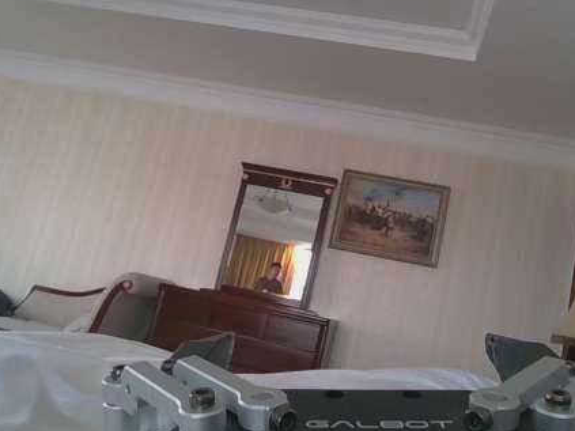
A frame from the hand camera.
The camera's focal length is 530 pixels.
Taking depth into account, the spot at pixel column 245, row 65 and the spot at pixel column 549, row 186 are 2.35 m apart.
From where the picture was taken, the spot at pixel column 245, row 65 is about 3.82 m away.
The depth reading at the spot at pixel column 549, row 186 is 3.69 m.
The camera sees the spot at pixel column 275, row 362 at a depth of 3.34 m.
